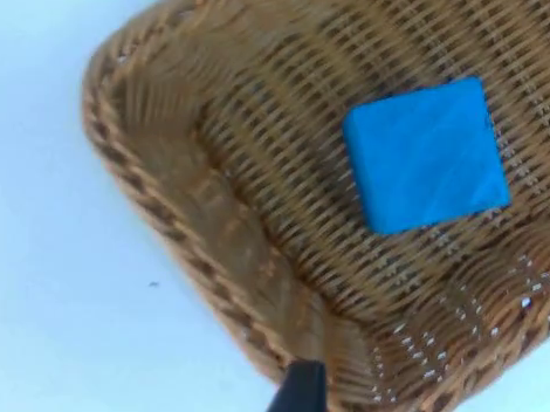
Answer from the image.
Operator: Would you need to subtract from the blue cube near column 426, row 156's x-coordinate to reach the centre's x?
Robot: yes
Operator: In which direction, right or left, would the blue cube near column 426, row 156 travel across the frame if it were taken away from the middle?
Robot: right
